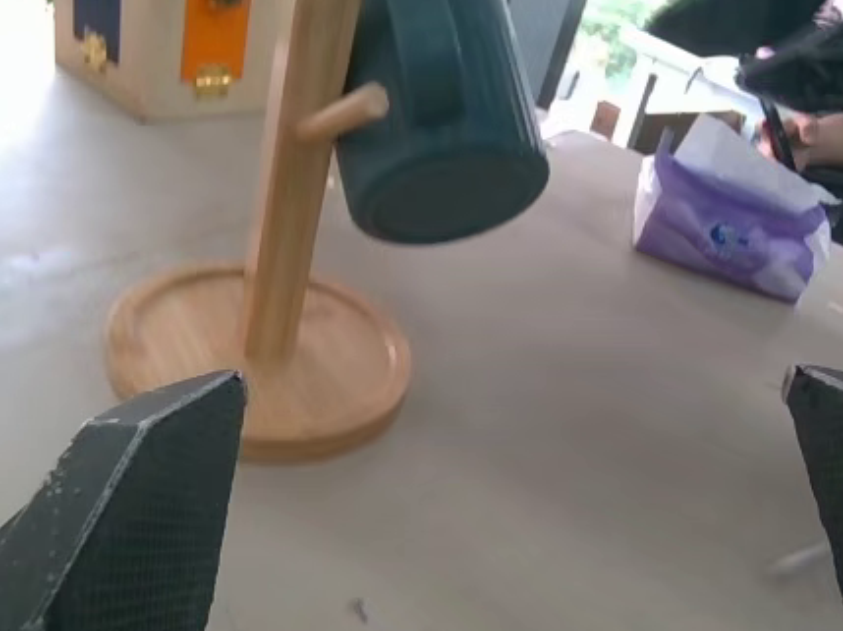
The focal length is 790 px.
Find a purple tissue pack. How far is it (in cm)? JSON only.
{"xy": [730, 225], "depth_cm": 50.5}
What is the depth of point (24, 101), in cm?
47.3
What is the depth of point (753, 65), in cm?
33.1
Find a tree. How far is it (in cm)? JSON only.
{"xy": [303, 128], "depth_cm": 25.1}
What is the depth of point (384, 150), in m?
0.242
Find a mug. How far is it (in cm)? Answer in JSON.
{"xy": [431, 81], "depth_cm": 23.1}
